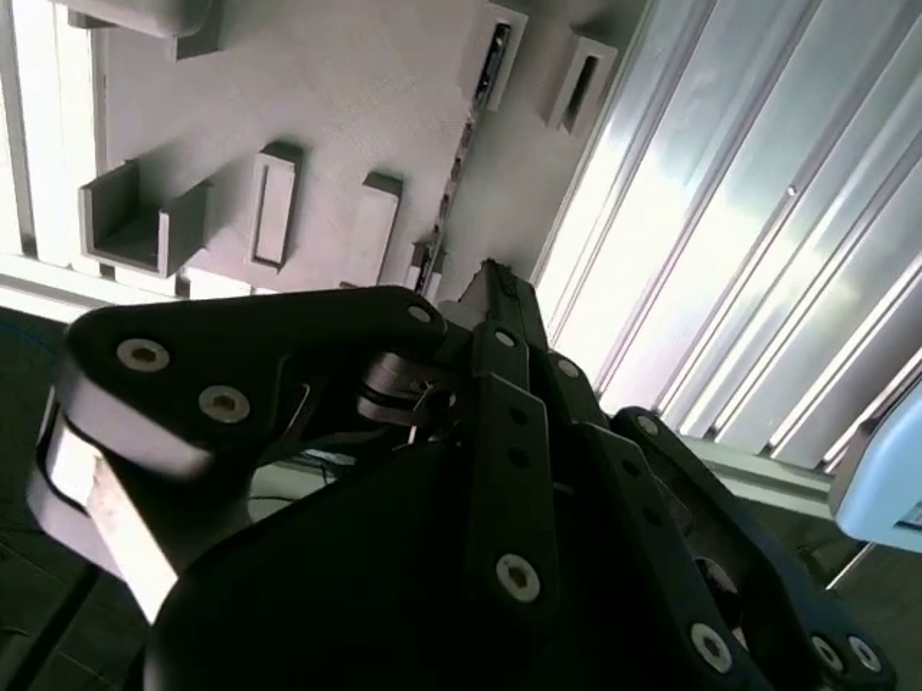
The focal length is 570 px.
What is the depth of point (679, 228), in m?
0.278
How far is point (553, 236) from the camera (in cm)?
28.3
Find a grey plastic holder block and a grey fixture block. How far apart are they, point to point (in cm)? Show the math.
Grey plastic holder block: pixel (574, 104), depth ≈ 22.6 cm
Grey fixture block: pixel (126, 233), depth ≈ 26.3 cm
Difference across the image ≈ 20.5 cm
Depth difference = 26.3 - 22.6 = 3.7 cm
Distance = √(difference across the image² + depth difference²) = √(20.5² + 3.7²) = 20.8 cm
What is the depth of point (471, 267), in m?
0.287
